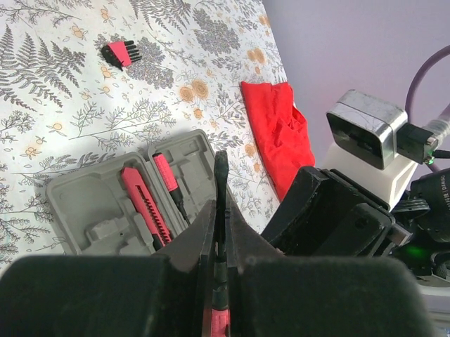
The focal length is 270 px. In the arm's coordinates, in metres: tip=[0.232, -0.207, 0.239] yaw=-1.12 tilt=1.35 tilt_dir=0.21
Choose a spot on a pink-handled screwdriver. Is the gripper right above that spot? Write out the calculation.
Pink-handled screwdriver: at (162, 163)
Spot straight below the gripper: (76, 241)
Error right in the image ≈ 0.084 m
Error up in the image ≈ 0.112 m
Image right, in the arm's axes = (cos(yaw), sin(yaw)) = (cos(-1.12), sin(-1.12)) = (0.436, -0.900)
Image up, in the arm's axes = (-sin(yaw), cos(yaw)) = (0.900, 0.436)
Move = error right × image right + error up × image up = 0.084 × (0.436, -0.900) + 0.112 × (0.900, 0.436) = (0.137, -0.027) m
Target = tip + move = (0.232, -0.207) + (0.137, -0.027) = (0.369, -0.234) m
Length of the move = √(0.137² + (-0.027)²) = 0.140 m
Lined up (within 0.02 m)? 0.140 ≥ 0.02, so no
